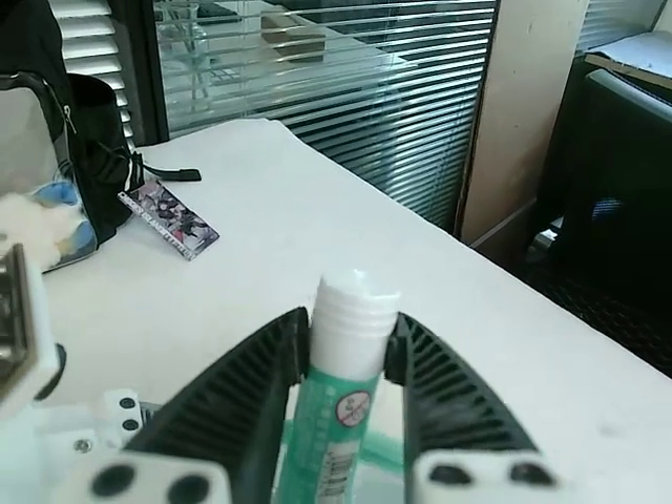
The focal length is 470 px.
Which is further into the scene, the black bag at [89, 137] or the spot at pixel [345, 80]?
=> the spot at pixel [345, 80]
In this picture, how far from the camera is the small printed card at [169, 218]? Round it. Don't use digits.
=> forty-four centimetres
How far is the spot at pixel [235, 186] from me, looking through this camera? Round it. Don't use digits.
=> fifty-one centimetres
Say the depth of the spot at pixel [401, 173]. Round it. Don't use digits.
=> one hundred fourteen centimetres
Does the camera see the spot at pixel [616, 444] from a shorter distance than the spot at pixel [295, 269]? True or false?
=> true
